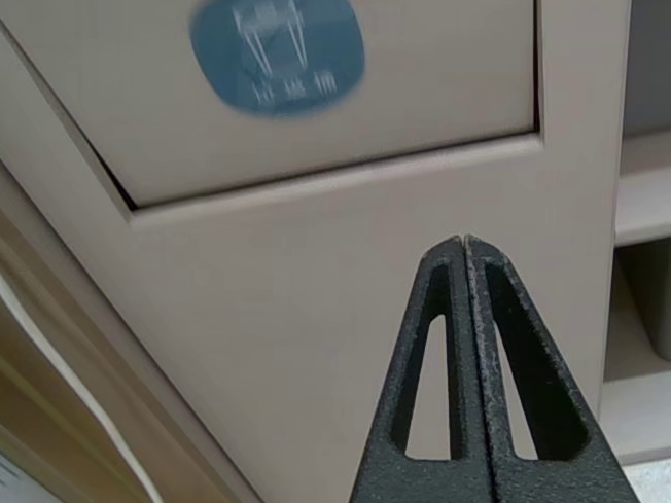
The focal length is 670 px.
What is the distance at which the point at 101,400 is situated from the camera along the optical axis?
0.555 m

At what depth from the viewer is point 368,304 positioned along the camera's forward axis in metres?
0.576

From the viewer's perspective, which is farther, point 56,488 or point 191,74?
point 56,488

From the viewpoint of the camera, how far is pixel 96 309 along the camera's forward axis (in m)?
0.535

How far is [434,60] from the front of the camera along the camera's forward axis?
1.406 feet

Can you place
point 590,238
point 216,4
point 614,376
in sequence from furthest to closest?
point 614,376
point 590,238
point 216,4

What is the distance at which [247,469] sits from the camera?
771mm

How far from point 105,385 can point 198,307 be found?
9.3cm

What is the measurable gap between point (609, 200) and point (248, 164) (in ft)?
0.888

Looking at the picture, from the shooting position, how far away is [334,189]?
485 mm

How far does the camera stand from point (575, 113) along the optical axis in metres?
0.447

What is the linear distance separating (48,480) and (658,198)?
560mm

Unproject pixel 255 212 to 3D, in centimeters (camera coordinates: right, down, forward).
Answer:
(-5.6, -2.8, 49.6)

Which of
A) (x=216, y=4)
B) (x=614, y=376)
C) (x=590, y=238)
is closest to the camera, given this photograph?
(x=216, y=4)

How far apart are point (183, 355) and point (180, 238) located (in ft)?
0.477

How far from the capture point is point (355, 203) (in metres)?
0.495

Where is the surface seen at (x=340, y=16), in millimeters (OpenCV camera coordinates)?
(4, -136, 404)

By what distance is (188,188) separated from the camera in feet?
1.649

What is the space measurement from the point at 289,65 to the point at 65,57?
128 mm

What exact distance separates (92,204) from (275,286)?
149 millimetres

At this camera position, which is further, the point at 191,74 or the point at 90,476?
the point at 90,476

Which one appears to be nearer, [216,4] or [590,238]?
[216,4]

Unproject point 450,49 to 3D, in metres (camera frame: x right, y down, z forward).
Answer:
(0.072, -0.125, 0.423)
